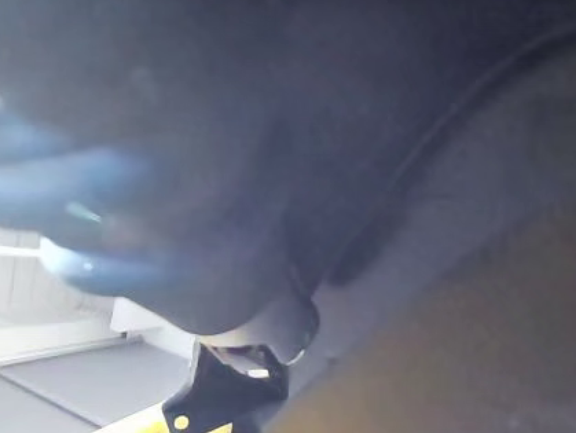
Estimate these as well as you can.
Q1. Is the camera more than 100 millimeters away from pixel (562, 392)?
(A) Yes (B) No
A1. (B)

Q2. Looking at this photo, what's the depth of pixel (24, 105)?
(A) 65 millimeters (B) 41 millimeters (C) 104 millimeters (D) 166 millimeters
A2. (A)

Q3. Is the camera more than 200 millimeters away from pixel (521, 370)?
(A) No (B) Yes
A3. (A)

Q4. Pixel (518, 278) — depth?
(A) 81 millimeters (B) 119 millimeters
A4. (A)

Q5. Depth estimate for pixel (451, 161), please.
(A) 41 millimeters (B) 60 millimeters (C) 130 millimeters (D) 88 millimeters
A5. (D)

